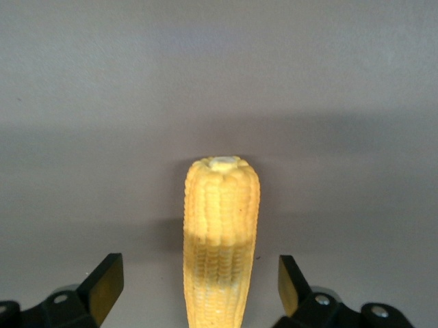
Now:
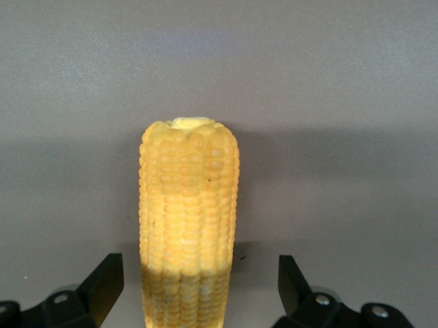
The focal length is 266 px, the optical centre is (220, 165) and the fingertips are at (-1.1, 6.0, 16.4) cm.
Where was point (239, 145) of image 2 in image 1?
[260, 177]
